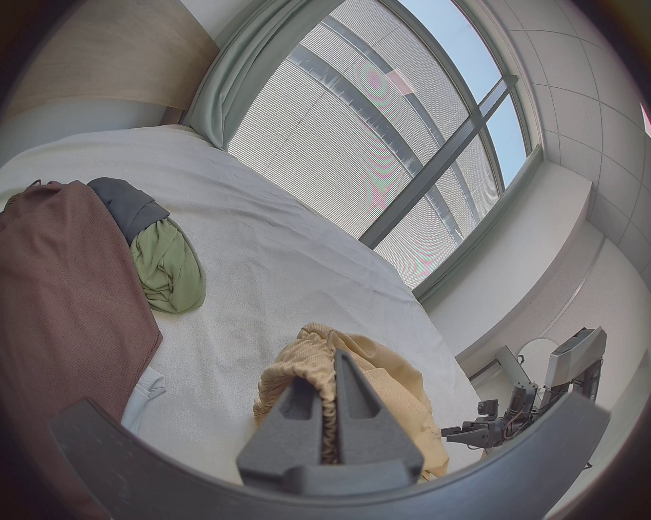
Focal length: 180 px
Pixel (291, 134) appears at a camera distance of 933 mm.
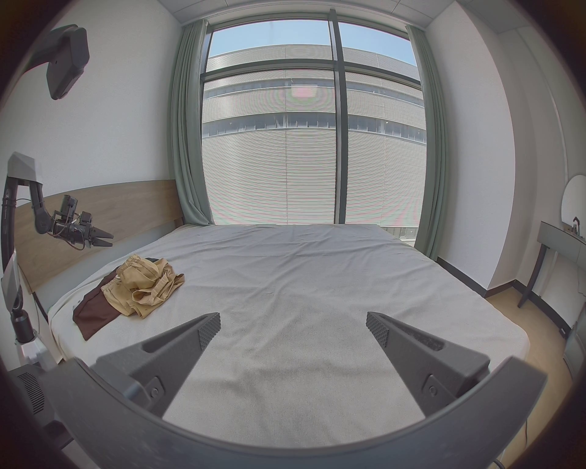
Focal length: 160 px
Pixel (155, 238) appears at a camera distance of 1079 mm.
